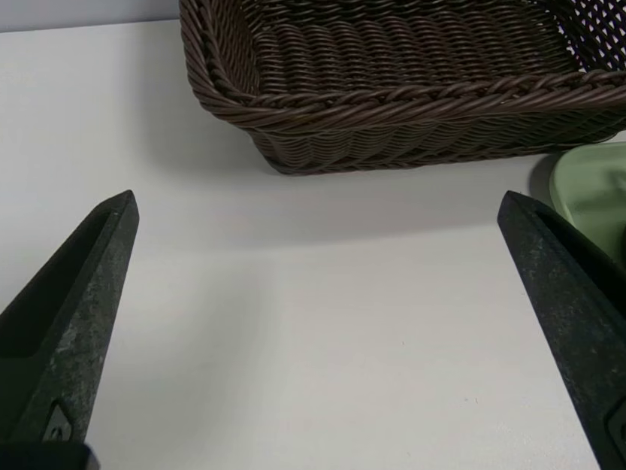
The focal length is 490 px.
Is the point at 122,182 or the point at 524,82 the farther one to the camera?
the point at 122,182

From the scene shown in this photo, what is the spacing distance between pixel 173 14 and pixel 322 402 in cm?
31.2

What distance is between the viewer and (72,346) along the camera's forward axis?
7.7 centimetres

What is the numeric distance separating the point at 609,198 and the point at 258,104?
0.23 metres

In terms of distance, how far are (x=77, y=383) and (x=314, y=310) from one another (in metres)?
0.20

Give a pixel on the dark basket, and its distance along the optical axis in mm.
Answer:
(437, 94), 220 mm

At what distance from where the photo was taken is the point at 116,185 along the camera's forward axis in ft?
0.99

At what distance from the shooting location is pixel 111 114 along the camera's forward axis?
1.080 ft

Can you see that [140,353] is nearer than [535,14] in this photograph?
Yes

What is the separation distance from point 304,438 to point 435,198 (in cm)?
16.1

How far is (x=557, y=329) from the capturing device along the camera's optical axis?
0.10 m

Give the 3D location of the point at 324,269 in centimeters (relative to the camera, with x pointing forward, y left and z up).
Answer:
(28.3, -0.6, -2.0)

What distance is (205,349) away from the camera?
0.26m

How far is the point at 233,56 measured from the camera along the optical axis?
278 mm

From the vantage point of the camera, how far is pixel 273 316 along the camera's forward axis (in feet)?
0.88

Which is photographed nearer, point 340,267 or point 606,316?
point 606,316

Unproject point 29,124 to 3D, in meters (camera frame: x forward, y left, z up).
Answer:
(0.323, 0.200, 0.078)

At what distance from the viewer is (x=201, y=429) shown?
240 millimetres
